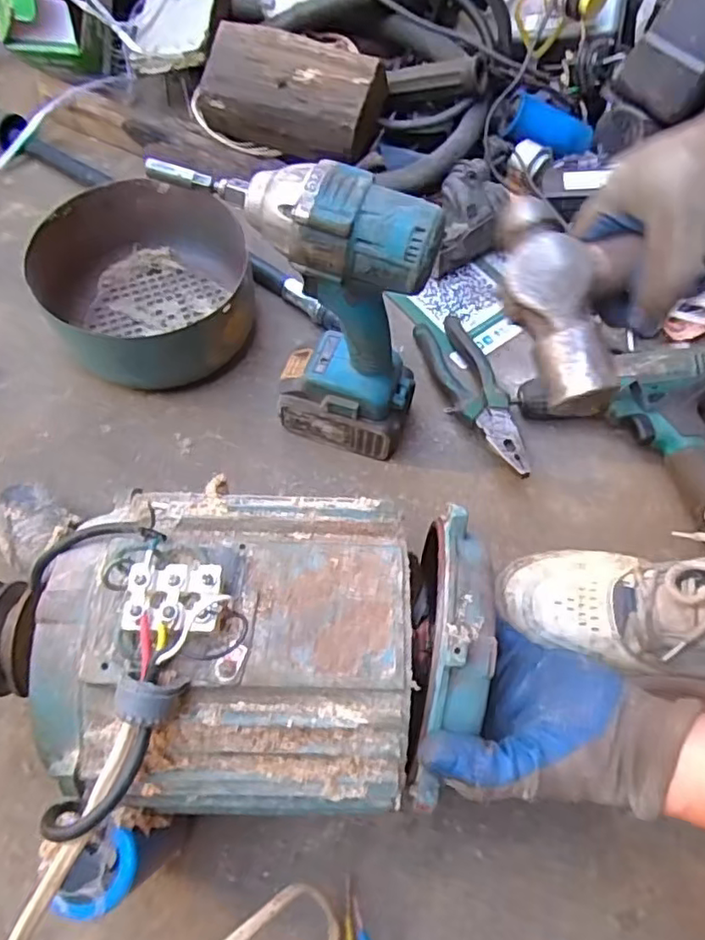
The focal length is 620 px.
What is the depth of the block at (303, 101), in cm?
67.5
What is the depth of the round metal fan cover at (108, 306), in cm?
58.7
